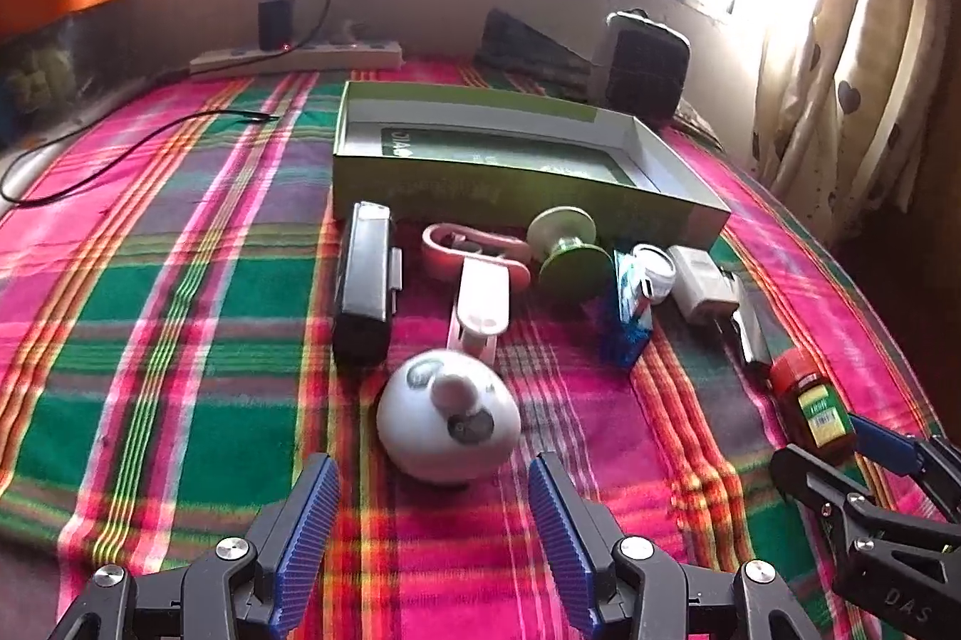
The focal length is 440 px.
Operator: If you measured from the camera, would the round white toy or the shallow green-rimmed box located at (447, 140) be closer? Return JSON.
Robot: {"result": "round white toy"}
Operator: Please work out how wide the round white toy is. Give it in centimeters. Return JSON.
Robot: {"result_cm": 4.2}
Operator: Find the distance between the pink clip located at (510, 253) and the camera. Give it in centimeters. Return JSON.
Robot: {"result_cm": 18.6}
